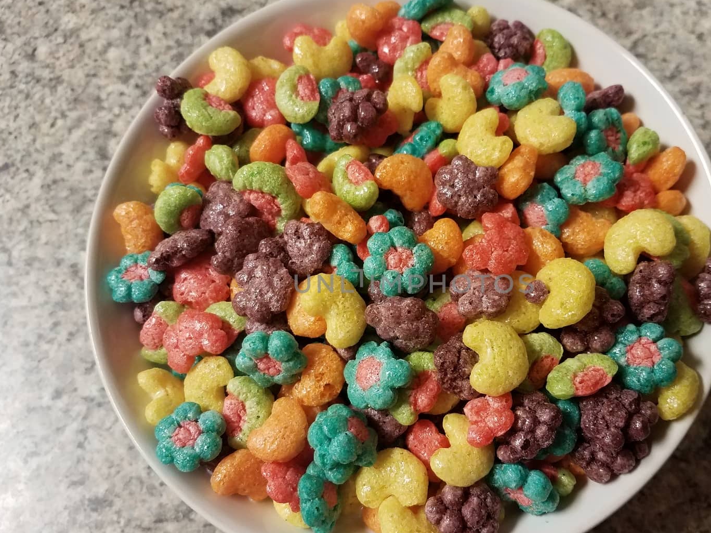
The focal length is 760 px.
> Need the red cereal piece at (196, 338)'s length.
17 mm
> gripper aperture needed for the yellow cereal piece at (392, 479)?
18 mm
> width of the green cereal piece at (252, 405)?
11 mm
